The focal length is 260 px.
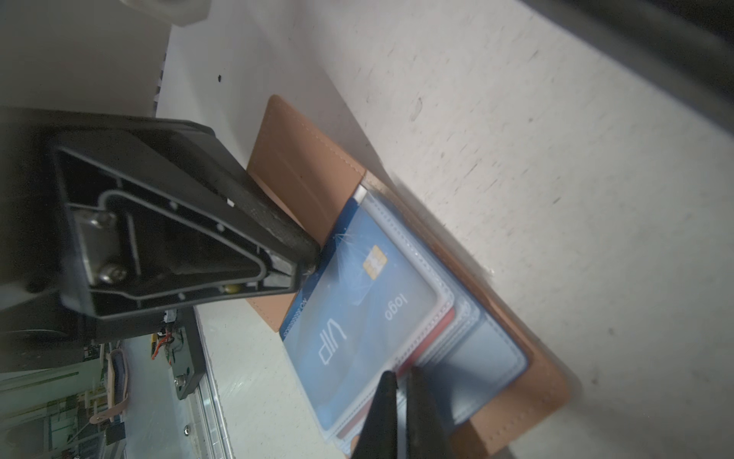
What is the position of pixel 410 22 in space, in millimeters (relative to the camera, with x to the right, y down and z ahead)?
(13, -77, 99)

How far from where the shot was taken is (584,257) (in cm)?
6.9

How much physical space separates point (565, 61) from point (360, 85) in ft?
0.250

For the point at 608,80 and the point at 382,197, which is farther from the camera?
the point at 382,197

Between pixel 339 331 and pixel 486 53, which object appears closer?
pixel 486 53

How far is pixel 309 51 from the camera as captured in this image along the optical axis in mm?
136

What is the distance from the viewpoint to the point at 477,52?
3.33 inches

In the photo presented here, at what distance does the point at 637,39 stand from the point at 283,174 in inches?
5.04

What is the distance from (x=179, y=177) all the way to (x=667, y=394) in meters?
0.159

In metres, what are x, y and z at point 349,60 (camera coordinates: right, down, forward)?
(-0.013, -0.076, 0.118)

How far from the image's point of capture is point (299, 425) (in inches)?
5.87

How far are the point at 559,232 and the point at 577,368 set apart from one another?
0.117 feet

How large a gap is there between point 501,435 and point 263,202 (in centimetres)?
12.1

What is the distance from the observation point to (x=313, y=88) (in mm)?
134

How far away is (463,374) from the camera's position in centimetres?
8.4

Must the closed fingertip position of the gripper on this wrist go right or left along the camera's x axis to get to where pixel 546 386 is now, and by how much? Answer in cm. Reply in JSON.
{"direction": "right", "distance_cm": 4.9}

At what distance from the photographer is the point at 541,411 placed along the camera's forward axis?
0.076m

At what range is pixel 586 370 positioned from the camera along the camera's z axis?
7.0 cm

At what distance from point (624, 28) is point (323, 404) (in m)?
0.155

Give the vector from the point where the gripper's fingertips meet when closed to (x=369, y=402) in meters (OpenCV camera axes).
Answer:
(-0.003, 0.010, 0.006)

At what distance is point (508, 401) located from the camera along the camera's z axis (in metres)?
0.079

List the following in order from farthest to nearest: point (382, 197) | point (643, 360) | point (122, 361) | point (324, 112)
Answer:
point (122, 361), point (324, 112), point (382, 197), point (643, 360)

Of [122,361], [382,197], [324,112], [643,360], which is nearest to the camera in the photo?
[643,360]

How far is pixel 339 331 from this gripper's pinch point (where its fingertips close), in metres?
0.026

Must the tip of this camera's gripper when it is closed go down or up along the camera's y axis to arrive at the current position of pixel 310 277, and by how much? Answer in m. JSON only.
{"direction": "up", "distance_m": 0.033}

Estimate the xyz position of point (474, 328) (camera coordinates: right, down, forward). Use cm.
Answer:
(3.1, 2.7, 8.1)

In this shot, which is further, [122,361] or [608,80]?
[122,361]
